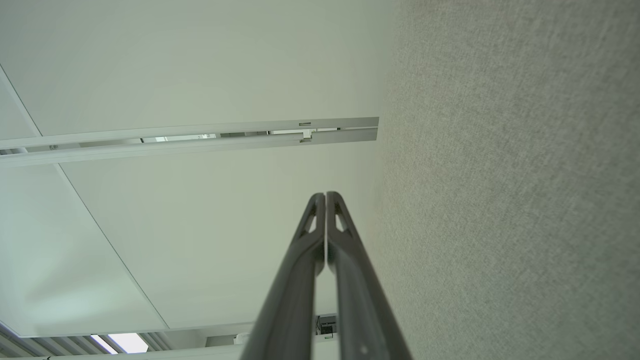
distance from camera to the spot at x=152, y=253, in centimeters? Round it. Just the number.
97
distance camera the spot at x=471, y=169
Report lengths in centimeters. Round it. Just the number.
20
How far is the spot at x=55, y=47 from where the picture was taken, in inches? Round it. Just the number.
23
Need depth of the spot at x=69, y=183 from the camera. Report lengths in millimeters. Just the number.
771
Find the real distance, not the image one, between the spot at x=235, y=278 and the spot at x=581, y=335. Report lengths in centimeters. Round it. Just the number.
115
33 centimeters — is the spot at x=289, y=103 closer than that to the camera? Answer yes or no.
no
